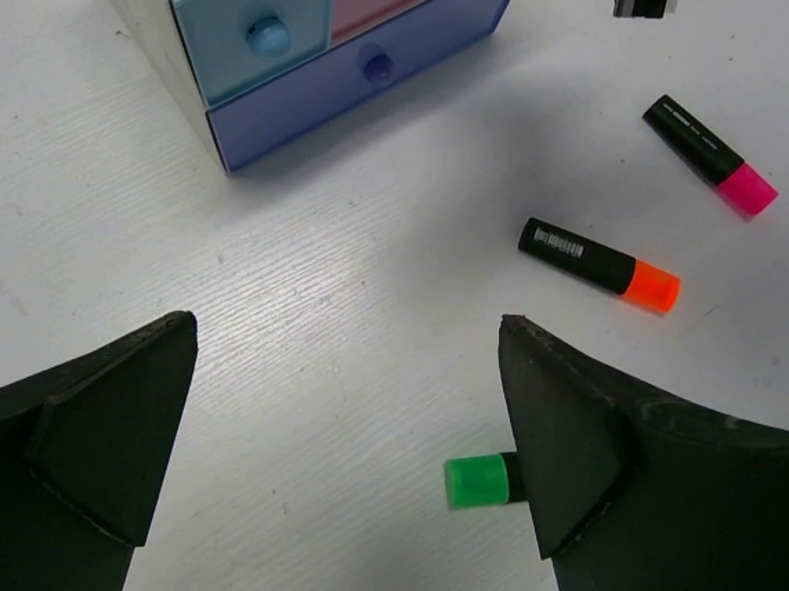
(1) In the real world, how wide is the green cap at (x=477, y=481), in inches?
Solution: ~1.3 in
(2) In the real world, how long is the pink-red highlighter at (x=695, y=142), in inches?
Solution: ~4.1 in
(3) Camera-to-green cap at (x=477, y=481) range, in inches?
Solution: ~11.9 in
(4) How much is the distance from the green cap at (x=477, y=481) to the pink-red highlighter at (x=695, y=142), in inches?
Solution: ~11.0 in
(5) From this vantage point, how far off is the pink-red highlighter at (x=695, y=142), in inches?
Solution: ~15.0 in
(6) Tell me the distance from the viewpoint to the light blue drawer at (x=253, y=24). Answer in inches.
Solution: ~9.3 in
